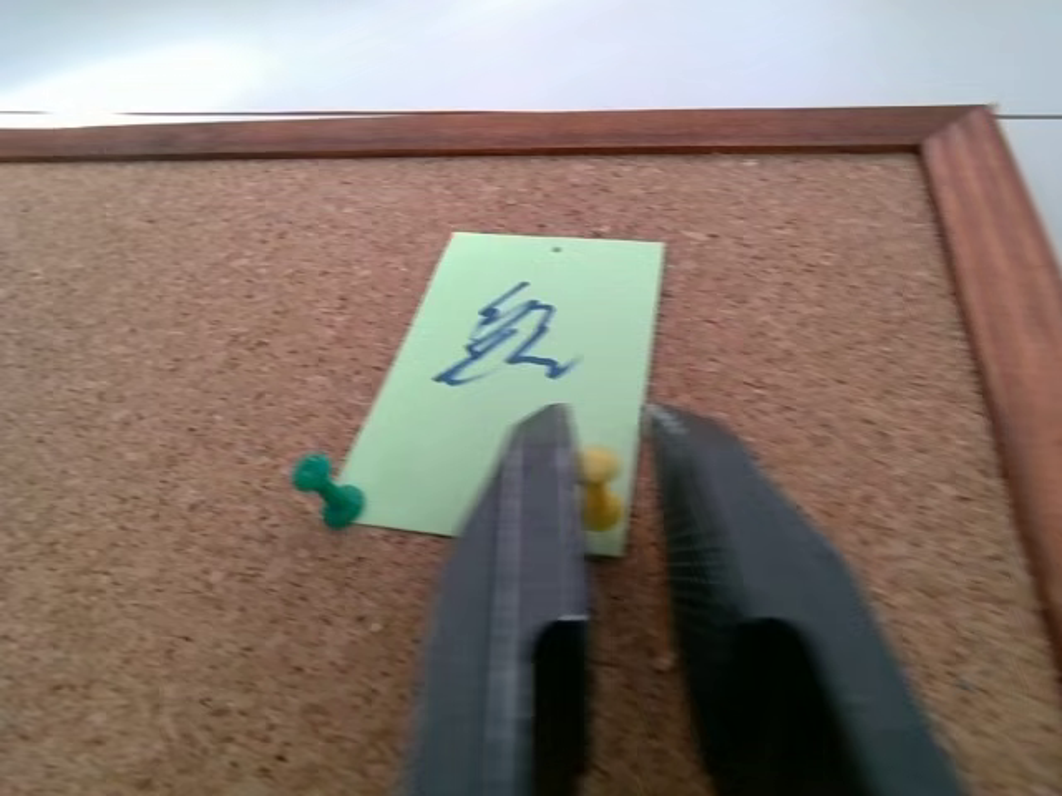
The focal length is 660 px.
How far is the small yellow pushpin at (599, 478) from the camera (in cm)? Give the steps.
Real span ~ 1.4 cm
Edges: (598, 447), (602, 529)
Span in the image = sqrt((602 - 598)**2 + (529 - 447)**2) = 82 px
Distance = focal length * real span / span in the image = 660 * 1.4 / 82 = 11.3 cm
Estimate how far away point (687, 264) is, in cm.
14.2
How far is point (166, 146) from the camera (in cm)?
20.0
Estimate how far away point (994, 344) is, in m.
0.116
